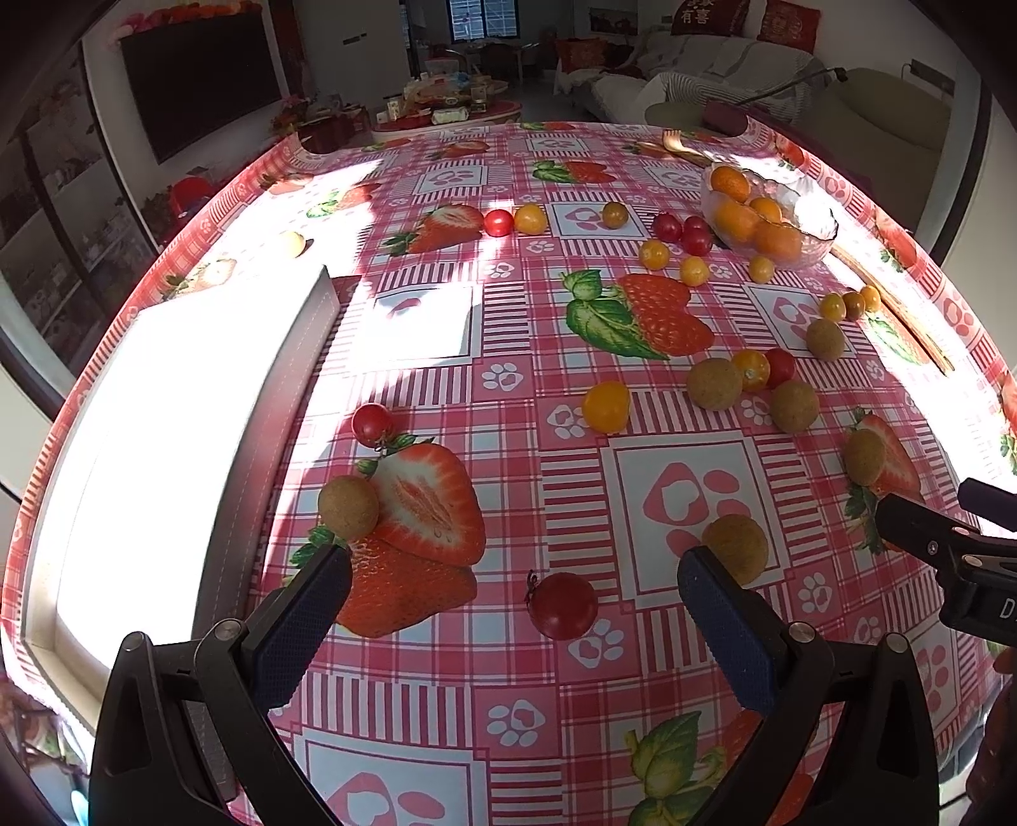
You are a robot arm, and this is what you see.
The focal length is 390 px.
Q: What width must the gripper clear to close on the yellow tomato at [605, 403]? In inches, please. Answer in a sentence.
A: That'd be about 0.8 inches.
Q: Quick check: how far is the red cherry tomato at [563, 600] from the bowl at [796, 242]? In inches, please. Tell me briefly.
A: Estimated: 10.7 inches.
